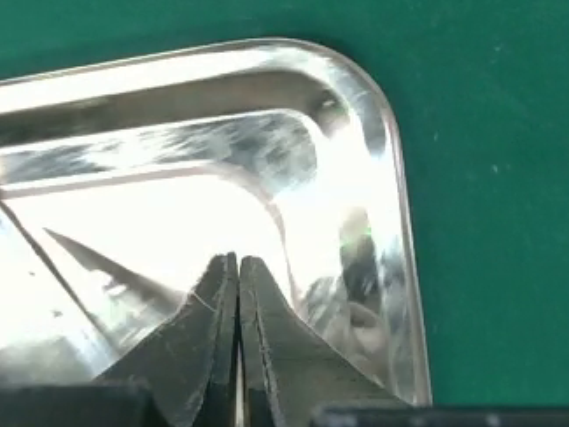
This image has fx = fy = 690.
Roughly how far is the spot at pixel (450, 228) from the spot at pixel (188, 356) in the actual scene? 12.8 cm.
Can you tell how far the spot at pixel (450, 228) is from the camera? 20.2 cm.
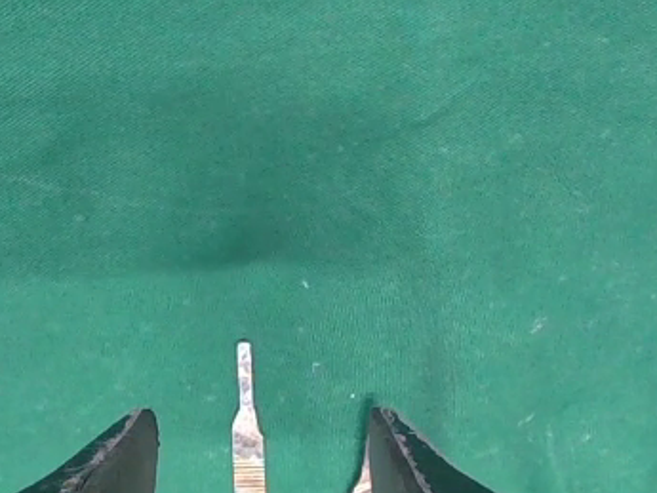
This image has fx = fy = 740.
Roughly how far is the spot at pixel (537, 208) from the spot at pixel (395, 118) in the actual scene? 4.5 cm.
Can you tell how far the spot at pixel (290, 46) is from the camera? 16.6 cm.
